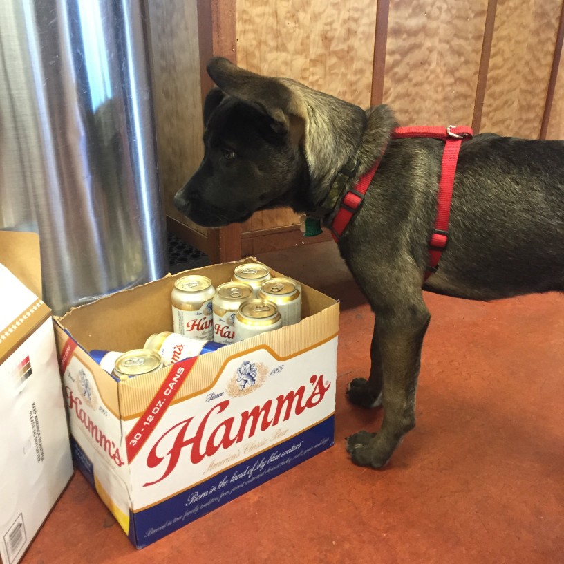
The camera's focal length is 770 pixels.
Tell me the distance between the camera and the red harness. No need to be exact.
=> approximately 103 cm
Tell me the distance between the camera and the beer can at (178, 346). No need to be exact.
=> approximately 106 cm
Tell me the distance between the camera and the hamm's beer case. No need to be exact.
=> approximately 96 cm
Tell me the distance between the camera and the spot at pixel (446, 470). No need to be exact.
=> approximately 109 cm
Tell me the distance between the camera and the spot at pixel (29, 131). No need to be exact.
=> approximately 102 cm
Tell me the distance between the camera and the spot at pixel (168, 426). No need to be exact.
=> approximately 94 cm
